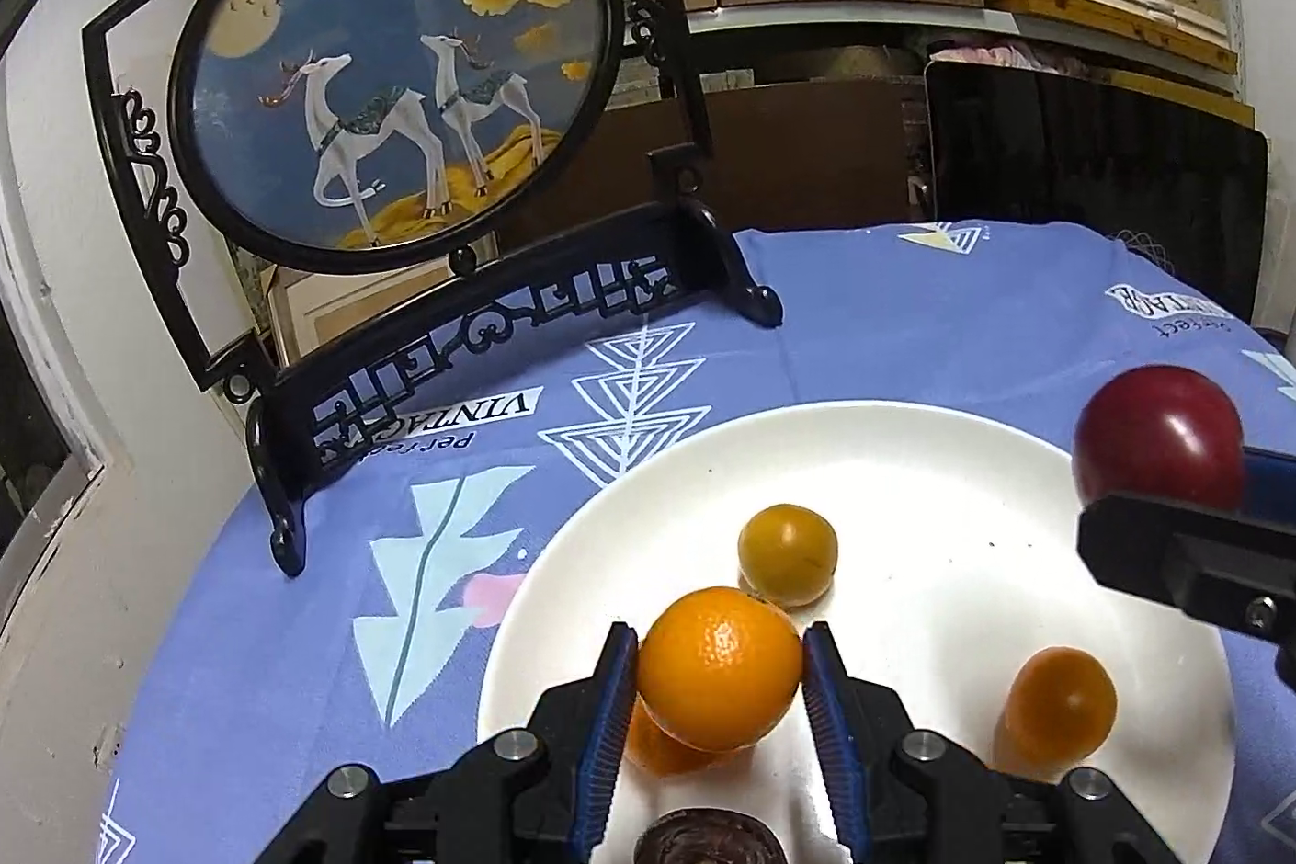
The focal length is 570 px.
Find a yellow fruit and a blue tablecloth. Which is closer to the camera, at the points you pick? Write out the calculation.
Yellow fruit: at (786, 552), depth ~ 19.3 cm
Blue tablecloth: at (910, 327), depth ~ 37.0 cm
Depths: 19.3 < 37.0
Answer: yellow fruit
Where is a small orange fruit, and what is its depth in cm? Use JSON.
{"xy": [1059, 707], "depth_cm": 13.3}
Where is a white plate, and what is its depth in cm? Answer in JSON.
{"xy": [910, 465], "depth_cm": 24.3}
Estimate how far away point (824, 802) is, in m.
0.156
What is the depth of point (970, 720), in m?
0.167
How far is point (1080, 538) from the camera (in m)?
0.086
